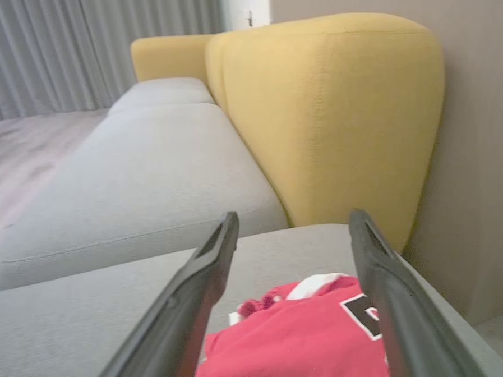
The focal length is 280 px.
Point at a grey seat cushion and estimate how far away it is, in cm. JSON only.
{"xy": [161, 171], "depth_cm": 66.3}
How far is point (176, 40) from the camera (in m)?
2.339
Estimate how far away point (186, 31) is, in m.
3.039
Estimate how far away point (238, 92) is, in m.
1.084
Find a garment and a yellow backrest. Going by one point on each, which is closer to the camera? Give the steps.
Garment: at (305, 332), depth ≈ 22.4 cm
Yellow backrest: at (325, 83), depth ≈ 46.0 cm
Compare the depths: 22.4 < 46.0
Answer: garment
